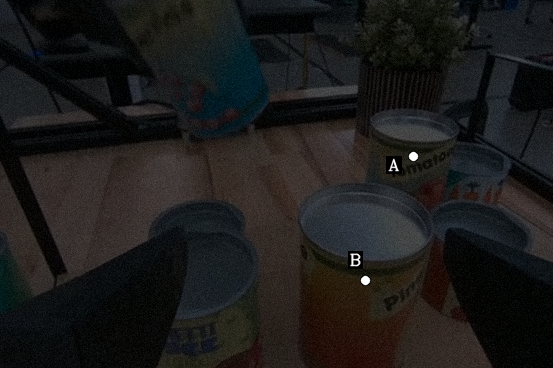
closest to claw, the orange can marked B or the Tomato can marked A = The orange can
